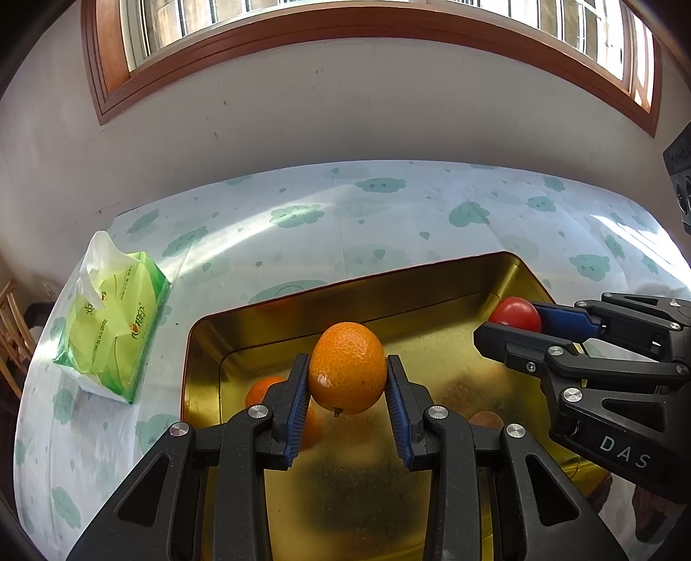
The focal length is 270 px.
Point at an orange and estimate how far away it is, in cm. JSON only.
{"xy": [346, 378], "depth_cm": 9.7}
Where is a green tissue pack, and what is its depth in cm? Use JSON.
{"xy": [121, 291], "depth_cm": 17.3}
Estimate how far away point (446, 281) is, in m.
0.18
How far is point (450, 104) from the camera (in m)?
0.39
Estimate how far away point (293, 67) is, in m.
0.34
